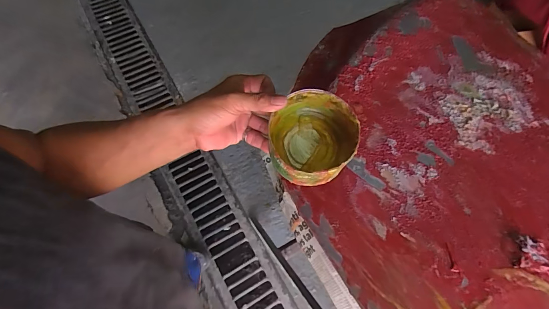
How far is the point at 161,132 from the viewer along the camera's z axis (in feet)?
1.18

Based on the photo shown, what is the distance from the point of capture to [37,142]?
357 mm

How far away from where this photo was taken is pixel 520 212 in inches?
18.13

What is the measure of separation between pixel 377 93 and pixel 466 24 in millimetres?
363

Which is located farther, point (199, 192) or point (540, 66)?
point (199, 192)

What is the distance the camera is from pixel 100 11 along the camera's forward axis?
207.3 centimetres

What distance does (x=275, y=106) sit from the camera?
33.8cm

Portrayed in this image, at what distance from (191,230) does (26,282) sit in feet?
4.14

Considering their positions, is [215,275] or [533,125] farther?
[215,275]

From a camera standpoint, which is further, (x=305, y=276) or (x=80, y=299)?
(x=305, y=276)

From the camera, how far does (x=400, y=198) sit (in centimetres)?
46.8

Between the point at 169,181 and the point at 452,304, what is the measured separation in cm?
135.1

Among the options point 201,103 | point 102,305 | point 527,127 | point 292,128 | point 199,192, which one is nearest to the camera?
point 102,305

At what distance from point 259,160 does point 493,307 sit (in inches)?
48.69

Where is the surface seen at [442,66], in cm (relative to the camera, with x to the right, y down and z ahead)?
(35.4, -18.7, 63.7)

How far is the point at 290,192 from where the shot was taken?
0.49 metres

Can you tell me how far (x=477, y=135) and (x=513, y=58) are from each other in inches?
11.18

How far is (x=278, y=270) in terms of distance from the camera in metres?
1.34

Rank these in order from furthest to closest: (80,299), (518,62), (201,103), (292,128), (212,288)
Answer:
(212,288), (518,62), (292,128), (201,103), (80,299)

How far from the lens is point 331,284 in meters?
0.48

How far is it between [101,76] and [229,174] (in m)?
1.06

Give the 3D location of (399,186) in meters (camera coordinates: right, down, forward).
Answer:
(0.196, 0.049, 0.478)

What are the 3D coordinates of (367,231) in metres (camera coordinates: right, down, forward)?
(0.137, 0.113, 0.450)
